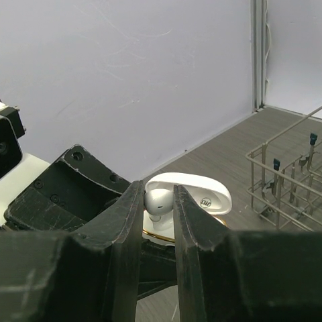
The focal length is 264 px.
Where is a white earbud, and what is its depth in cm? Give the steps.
Pixel: (160, 202)
Opposite edges: (159, 188), (159, 216)
Span in pixels = 216 - 188 = 28 px
True span ~ 1.5 cm
Depth = focal length * true span / span in pixels = 264 * 1.5 / 28 = 14.1 cm
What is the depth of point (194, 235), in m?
0.08
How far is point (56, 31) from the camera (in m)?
0.50
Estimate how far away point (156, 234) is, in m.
0.16
